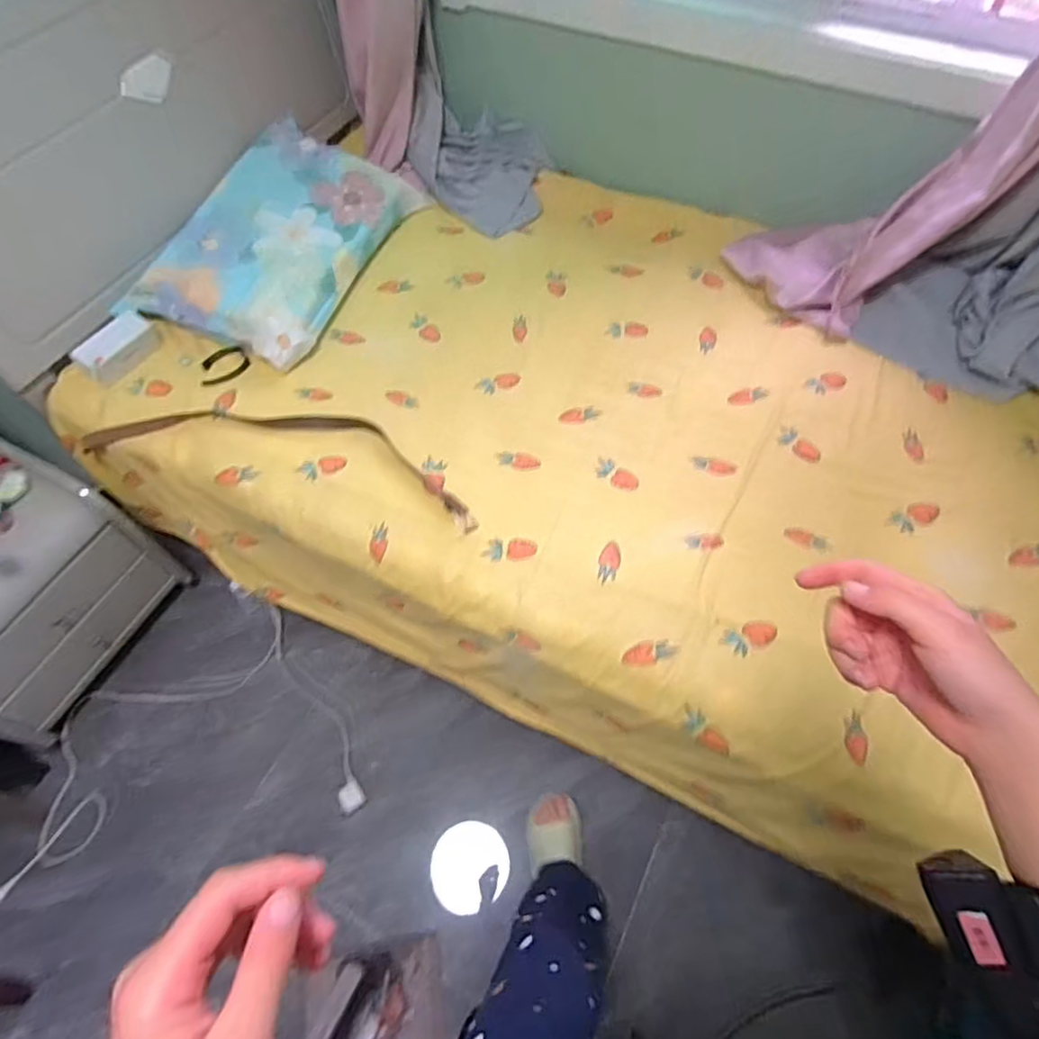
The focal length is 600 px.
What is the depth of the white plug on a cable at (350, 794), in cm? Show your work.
Edge pixels: (344, 784), (358, 810)
Actual size ≈ 6.5 cm
Size in pixels = √((358 − 344)² + (810 − 784)²) = 30 px
Distance from the camera = focal length × actual size / size in pixels = 600 × 6.5 / 30 = 130.0 cm
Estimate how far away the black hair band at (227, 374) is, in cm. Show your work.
Edge pixels: (200, 383), (248, 354)
Actual size ≈ 11.6 cm
Size in pixels = √((248 − 200)² + (383 − 354)²) = 56 px
Distance from the camera = focal length × actual size / size in pixels = 600 × 11.6 / 56 = 124.3 cm
